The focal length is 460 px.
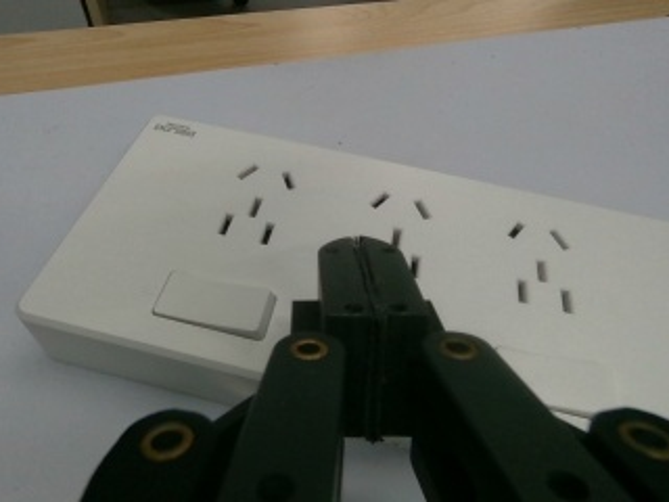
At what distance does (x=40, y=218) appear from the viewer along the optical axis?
156mm

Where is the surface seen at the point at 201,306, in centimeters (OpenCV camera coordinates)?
(-3.4, 1.4, 11.5)

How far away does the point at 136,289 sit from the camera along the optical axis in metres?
0.116

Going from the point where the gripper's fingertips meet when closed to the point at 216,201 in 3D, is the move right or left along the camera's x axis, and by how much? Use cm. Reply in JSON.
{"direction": "left", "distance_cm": 4.0}

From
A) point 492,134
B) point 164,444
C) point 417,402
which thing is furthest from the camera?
point 492,134

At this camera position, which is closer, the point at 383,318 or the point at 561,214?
the point at 383,318

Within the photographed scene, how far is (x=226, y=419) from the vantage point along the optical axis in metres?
0.066

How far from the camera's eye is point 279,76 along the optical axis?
0.226m

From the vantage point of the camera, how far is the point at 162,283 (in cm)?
11.9

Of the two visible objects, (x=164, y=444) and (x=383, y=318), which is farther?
(x=383, y=318)

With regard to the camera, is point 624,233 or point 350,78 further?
point 350,78

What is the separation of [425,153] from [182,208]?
113mm

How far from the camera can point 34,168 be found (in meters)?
0.170

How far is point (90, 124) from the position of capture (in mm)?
188

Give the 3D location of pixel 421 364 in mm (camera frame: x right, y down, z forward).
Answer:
(14, 19, 75)

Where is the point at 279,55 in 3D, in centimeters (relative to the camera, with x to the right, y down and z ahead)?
(-3.4, -11.9, 27.5)

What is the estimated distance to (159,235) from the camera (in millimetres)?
128

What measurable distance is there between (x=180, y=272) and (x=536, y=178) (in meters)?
0.157

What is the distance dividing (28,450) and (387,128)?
0.587 ft

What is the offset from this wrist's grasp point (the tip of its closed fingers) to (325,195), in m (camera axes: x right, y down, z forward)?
(-0.007, -0.025, 0.031)

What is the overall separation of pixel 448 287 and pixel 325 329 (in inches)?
2.32

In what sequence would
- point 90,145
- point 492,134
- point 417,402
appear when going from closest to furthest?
point 417,402 → point 90,145 → point 492,134

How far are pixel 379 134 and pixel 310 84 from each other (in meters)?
0.047

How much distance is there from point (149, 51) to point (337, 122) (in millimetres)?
137

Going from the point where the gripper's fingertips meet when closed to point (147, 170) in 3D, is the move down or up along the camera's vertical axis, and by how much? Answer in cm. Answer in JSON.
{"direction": "up", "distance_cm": 3.4}

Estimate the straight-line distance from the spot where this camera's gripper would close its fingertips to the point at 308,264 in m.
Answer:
0.018

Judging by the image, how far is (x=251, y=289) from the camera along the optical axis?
0.119 metres
